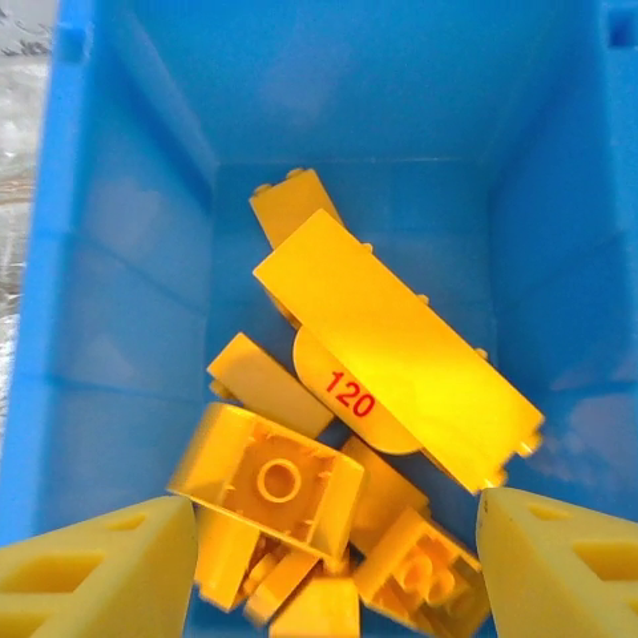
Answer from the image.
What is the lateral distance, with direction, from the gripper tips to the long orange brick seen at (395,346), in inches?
0.8 inches to the right
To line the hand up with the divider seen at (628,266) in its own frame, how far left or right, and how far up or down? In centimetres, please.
6.7 centimetres to the right, 3.3 centimetres up
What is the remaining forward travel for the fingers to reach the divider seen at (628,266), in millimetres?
42 millimetres
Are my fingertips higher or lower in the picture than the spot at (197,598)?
higher
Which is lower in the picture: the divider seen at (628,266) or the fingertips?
the fingertips
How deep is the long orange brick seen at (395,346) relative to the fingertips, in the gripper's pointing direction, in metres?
0.072 metres
